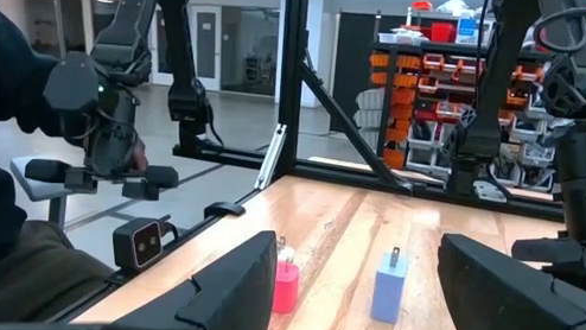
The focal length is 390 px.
In the tool frame, what's the up-or-down component of the offset to the red plug block seen at (286, 279) from the tool axis? Reply in plain English.
=> I'd say 6.8in down.
In the tool frame, what's the up-or-down component of the offset to the pale blue block seen at (392, 274) from the tool axis? Reply in plain English.
=> I'd say 6.4in down.
How big is the sideways gap from the hand to the pale blue block seen at (392, 274), and which way? Reply in plain English.
=> From here, 2.4in to the right.
